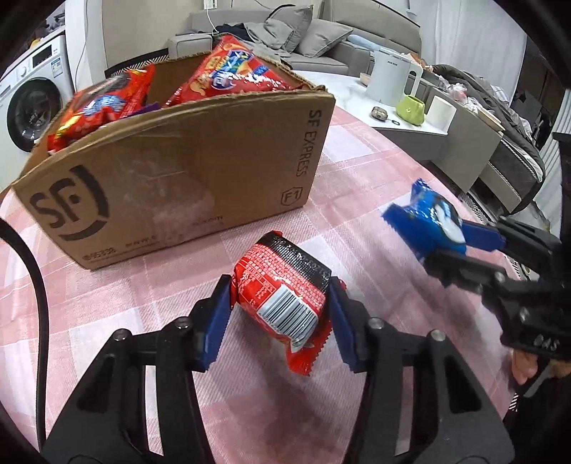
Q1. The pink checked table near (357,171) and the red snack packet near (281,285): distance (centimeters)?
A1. 21.6

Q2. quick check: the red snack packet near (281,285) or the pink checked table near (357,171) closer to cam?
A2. red snack packet

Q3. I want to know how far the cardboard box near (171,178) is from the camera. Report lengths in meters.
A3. 0.112

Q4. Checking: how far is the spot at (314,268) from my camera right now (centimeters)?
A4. 12.0

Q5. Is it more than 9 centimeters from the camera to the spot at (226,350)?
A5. yes

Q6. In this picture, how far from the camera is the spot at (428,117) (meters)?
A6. 0.799

